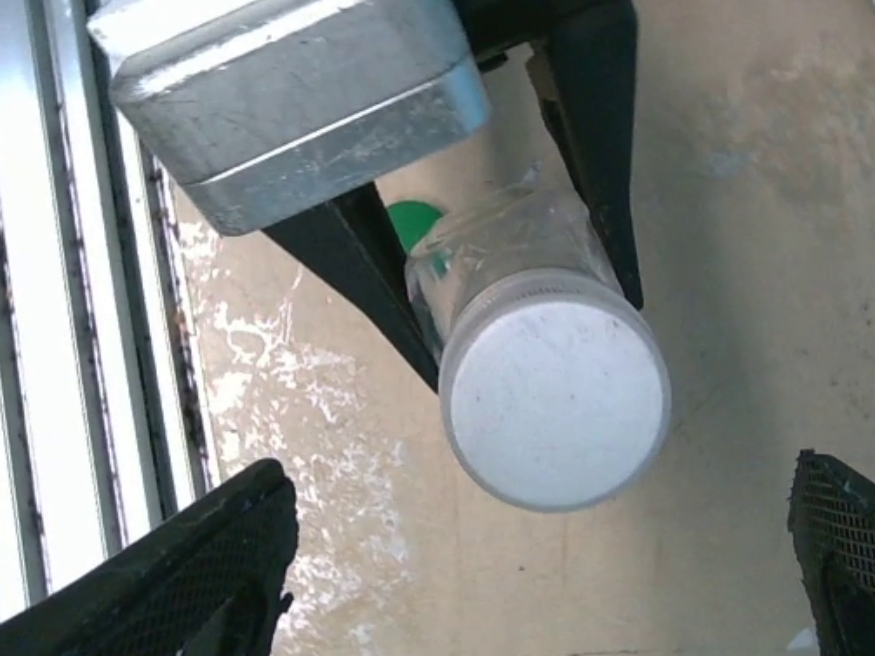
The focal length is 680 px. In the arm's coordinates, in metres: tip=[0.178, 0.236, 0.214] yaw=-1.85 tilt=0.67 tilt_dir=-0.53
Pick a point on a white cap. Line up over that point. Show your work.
White cap: pixel (554, 373)
Going straight down, the gripper lands at: (523, 474)
Gap right in the picture: about 0.004 m
Gap up in the picture: about 0.016 m
Picture right, in the arm's axes = (cos(yaw), sin(yaw)) = (cos(-1.85), sin(-1.85)) = (-0.276, -0.961)
Picture up, in the arm's axes = (-sin(yaw), cos(yaw)) = (0.961, -0.276)
Move = gap right * picture right + gap up * picture up = 0.004 * (-0.276, -0.961) + 0.016 * (0.961, -0.276) = (0.014, -0.008) m
Target = tip + move = (0.178, 0.236) + (0.014, -0.008) = (0.192, 0.228) m
Distance to move = sqrt(0.014^2 + (-0.008)^2) = 0.016 m
Lined up to begin with (within 0.02 m)? 0.016 < 0.02, so yes
